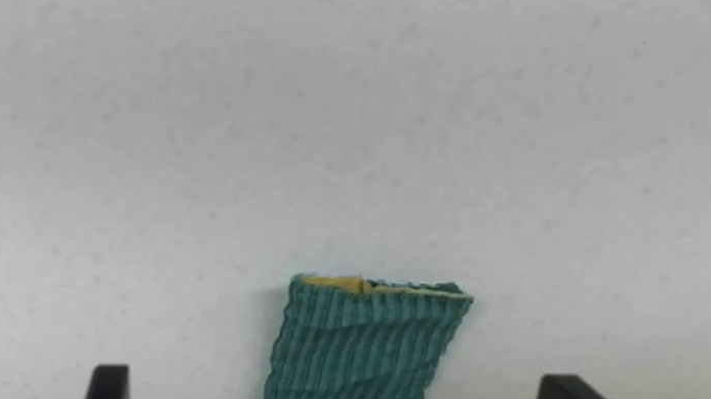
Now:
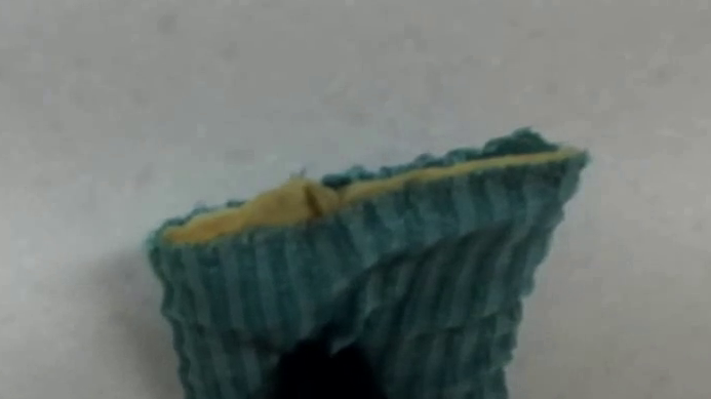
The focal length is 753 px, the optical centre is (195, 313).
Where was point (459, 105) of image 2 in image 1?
[338, 252]
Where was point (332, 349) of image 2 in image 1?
moved
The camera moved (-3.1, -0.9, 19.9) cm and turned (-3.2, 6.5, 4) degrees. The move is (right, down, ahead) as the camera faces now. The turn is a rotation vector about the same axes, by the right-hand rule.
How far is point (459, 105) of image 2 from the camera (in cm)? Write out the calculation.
In image 1: (338, 252)
Lens distortion: small
With the camera's turn undone = (338, 252) rotated by (3.2, -6.5, -4) degrees = (246, 204)
Parallax in x = 246 - 459 = -213 px
Pixels from centre = 246 - 195 = 51 px
Depth = (focal length * move right - pixels from centre * move ahead) / parallax = (753 * (-3.1) - 51 * 19.9) / (-213) = (-2334.3 - 1014.9) / (-213) = -3349.2 / (-213) = 15.7 cm
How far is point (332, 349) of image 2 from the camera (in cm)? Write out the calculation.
In image 1: it moved, so can't triangulate
Depth: about 15.4 cm
